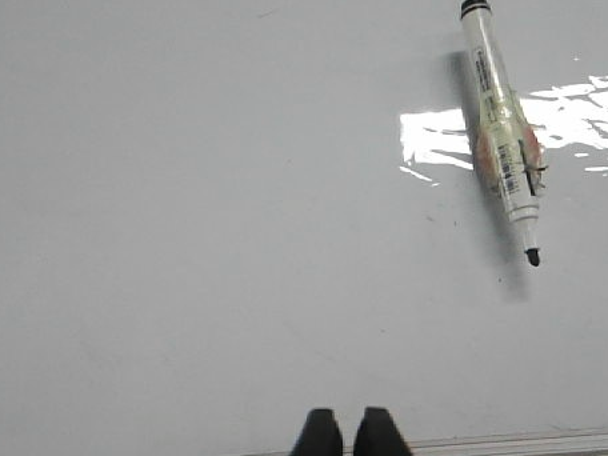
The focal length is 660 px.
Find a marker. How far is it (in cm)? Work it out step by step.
Pixel: (508, 155)
Endpoints: (478, 135), (531, 127)
Size in the image = √((531 - 478)² + (135 - 127)²) = 54 px
Real size ≈ 2.4 cm
Depth = focal length × real size / size in the image = 660 × 2.4 / 54 = 29.3 cm
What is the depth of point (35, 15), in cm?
37.3
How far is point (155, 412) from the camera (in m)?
0.30
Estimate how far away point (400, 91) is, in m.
0.34
